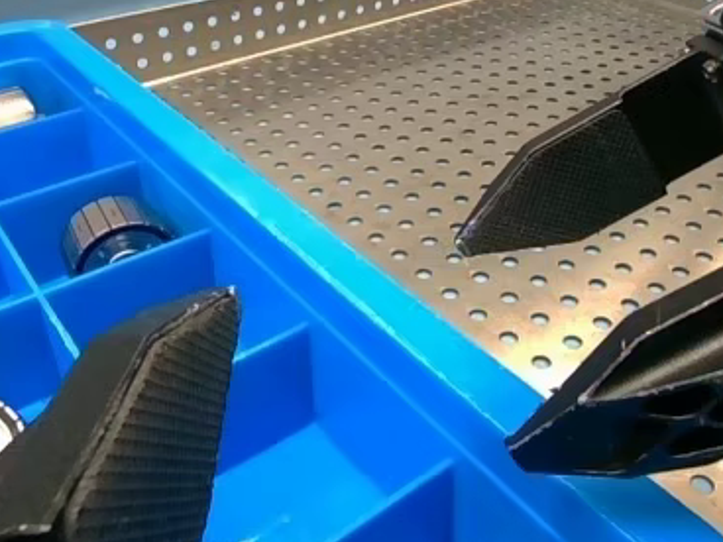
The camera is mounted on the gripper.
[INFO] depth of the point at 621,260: 286 millimeters
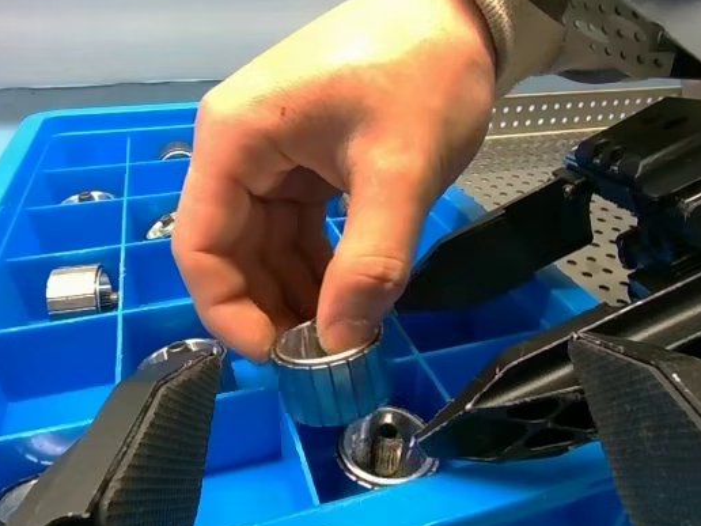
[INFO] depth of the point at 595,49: 145 millimeters
